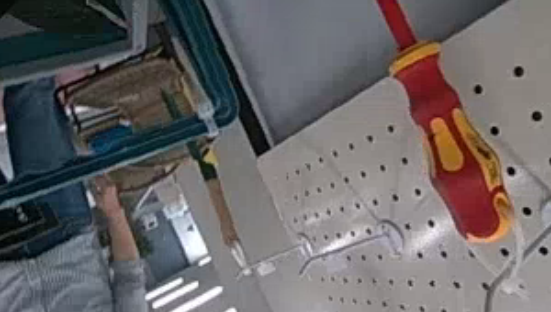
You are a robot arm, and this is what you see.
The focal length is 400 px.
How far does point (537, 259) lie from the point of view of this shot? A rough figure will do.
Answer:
around 248 millimetres
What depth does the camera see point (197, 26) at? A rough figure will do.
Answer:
around 209 millimetres
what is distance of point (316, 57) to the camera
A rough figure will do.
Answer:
around 430 millimetres
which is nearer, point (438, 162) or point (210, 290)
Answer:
point (438, 162)
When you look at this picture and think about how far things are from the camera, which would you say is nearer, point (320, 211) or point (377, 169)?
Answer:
point (377, 169)
